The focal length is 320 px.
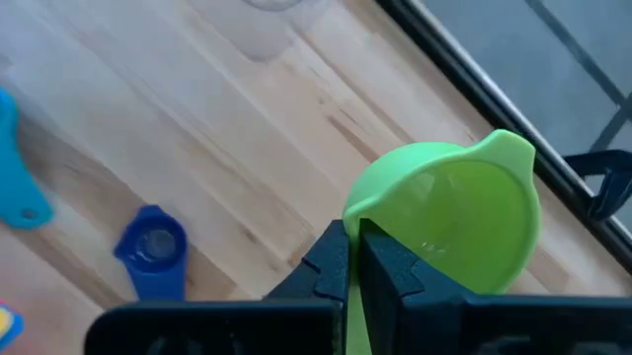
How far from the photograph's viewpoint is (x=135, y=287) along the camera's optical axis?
265mm

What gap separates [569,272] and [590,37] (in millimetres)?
1807

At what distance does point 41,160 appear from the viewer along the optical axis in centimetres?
27.5

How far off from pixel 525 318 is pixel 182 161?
30.9cm

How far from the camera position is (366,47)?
0.35 m

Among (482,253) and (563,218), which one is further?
(563,218)

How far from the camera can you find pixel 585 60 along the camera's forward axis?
1.58 meters

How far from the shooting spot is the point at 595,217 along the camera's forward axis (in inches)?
14.80

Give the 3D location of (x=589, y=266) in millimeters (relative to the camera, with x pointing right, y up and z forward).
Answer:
(334, -111, 396)

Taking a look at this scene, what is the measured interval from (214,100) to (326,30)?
0.467ft

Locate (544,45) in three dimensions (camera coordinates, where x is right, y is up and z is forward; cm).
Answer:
(107.7, 64.0, 153.2)

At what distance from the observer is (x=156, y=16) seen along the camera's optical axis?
0.31m

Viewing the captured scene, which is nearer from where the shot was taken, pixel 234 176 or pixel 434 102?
pixel 234 176

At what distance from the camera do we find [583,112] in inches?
60.92

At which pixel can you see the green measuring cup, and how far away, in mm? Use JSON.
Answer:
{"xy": [449, 212], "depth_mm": 135}

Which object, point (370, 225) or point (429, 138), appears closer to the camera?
point (370, 225)

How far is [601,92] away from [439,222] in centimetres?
203.5

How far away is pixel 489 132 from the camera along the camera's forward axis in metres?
0.38
